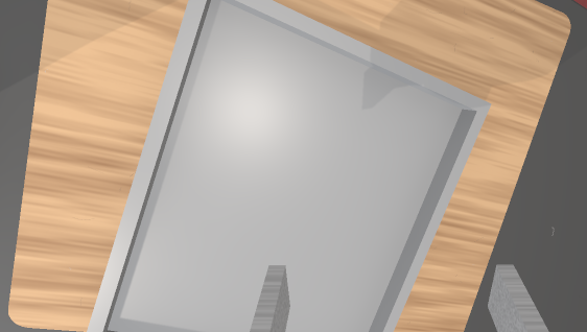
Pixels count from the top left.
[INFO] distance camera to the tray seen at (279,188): 22.5 cm
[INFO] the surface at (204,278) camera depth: 23.0 cm
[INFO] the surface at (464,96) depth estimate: 21.2 cm
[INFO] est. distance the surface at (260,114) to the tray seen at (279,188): 4.2 cm
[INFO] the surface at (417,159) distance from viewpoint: 23.3 cm
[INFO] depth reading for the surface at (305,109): 21.8 cm
